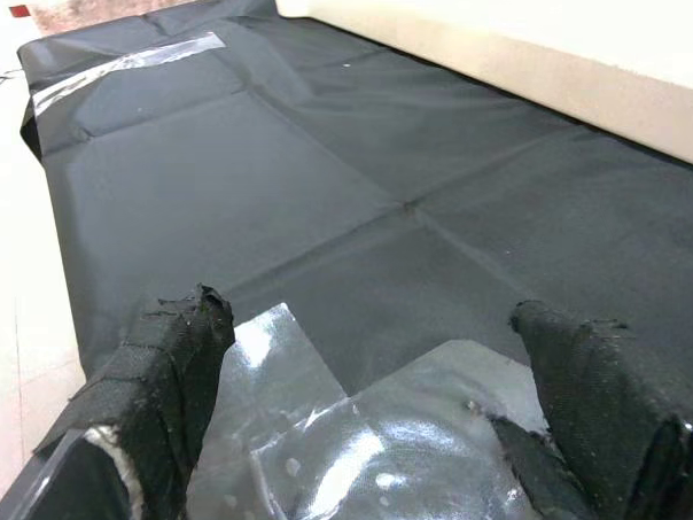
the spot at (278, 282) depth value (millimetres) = 197
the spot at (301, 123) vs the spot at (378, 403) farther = spot at (301, 123)
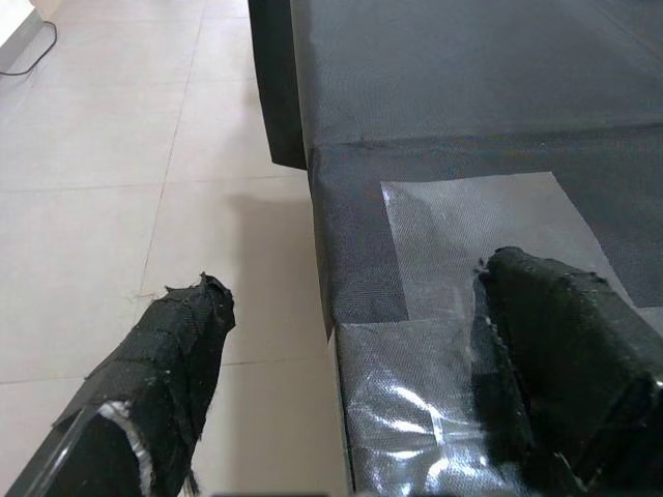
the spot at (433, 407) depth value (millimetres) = 89
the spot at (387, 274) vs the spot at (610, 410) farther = spot at (387, 274)
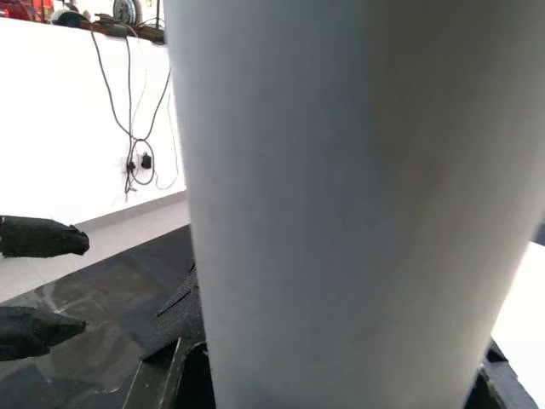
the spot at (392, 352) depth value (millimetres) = 52
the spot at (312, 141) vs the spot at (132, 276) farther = spot at (132, 276)
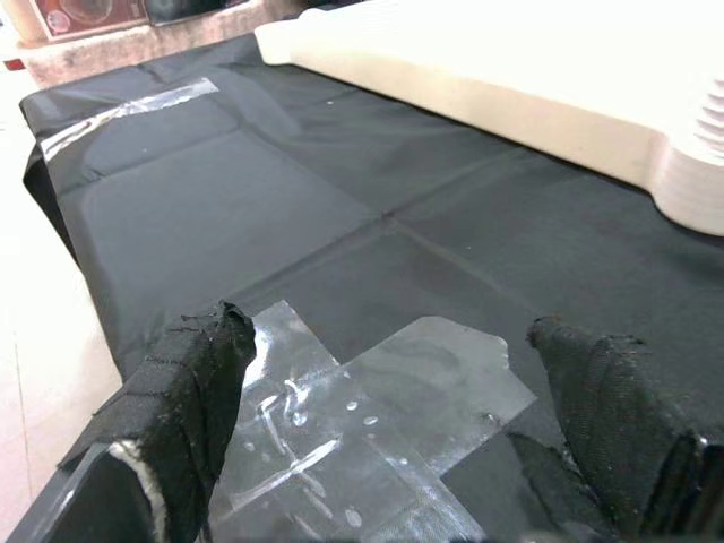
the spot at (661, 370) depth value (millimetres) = 72
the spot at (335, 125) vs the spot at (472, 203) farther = spot at (335, 125)
